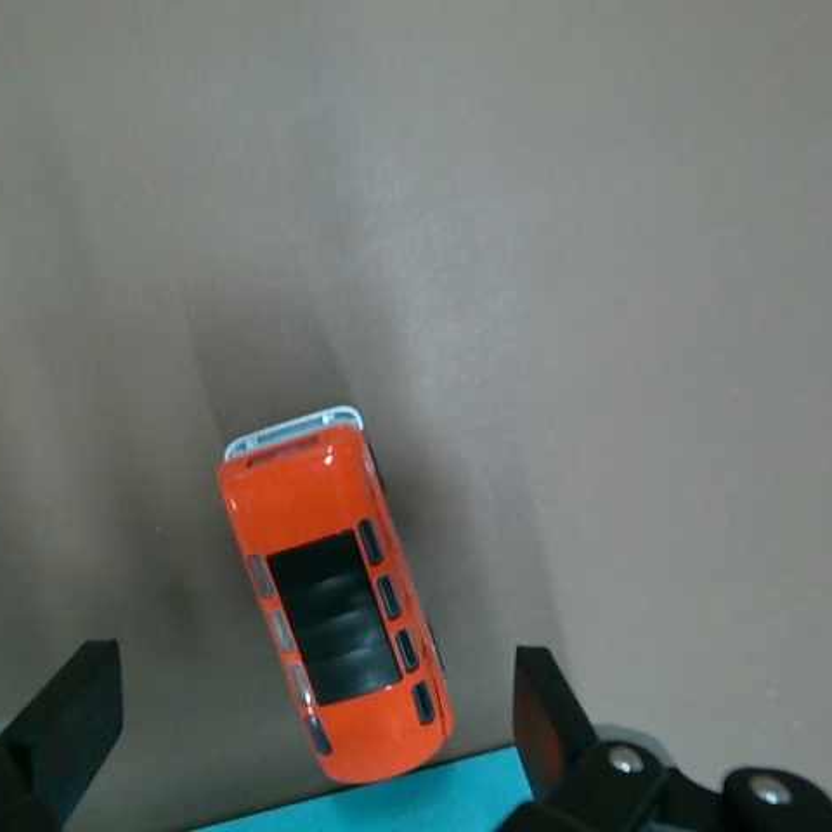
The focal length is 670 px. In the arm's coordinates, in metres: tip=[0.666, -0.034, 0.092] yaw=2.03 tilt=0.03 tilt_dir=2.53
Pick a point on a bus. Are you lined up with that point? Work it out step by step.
Bus: pixel (338, 609)
Spot straight below the gripper: (327, 603)
Gap right in the picture ≈ 0.003 m
Gap up in the picture ≈ -0.003 m
Picture right, in the arm's axes = (cos(yaw), sin(yaw)) = (cos(2.03), sin(2.03)) = (-0.443, 0.896)
Picture up, in the arm's axes = (-sin(yaw), cos(yaw)) = (-0.896, -0.443)
Move = gap right × picture right + gap up × picture up = 0.003 × (-0.443, 0.896) + (-0.003) × (-0.896, -0.443) = (0.001, 0.004) m
Goal = tip + move = (0.666, -0.034) + (0.001, 0.004) = (0.667, -0.030) m
Length of the move = √(0.001² + 0.004²) = 0.004 m
Lined up (within 0.02 m)? 0.004 < 0.02, so yes
